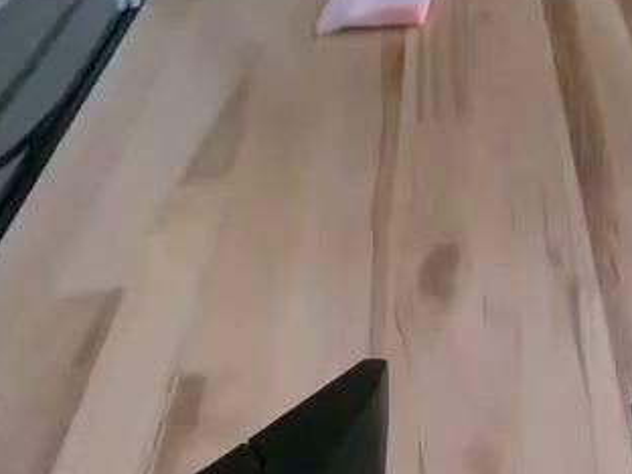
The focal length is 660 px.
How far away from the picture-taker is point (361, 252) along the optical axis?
0.304 m

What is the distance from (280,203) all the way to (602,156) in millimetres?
162

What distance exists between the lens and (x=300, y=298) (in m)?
0.297

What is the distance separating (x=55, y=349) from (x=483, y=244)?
201 mm

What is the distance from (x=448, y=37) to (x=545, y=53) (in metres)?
0.068

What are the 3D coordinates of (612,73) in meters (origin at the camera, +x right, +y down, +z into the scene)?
(0.158, -0.089, 0.332)

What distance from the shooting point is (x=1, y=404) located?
314mm

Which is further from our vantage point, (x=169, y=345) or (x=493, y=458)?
(x=169, y=345)

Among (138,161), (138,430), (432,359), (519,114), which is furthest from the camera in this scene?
(138,161)

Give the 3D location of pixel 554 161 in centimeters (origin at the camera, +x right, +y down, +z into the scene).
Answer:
(11.4, -3.7, 30.1)

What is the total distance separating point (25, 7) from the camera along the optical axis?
2.216 ft

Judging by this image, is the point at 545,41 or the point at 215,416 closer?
the point at 215,416

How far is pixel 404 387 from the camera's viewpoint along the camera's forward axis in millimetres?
243

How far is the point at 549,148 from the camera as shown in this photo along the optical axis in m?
0.308

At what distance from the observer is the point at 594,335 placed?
230 mm

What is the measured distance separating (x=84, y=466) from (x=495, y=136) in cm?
23.4

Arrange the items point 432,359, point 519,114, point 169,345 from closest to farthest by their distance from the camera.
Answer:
point 432,359 → point 169,345 → point 519,114

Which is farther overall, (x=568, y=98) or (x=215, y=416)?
(x=568, y=98)

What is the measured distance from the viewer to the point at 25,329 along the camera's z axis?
1.136ft

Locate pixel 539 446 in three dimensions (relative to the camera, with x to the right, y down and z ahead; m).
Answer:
(0.074, 0.070, 0.205)

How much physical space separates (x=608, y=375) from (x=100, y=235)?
0.274 m

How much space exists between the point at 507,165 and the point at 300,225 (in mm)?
105

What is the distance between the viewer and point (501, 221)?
0.940 ft
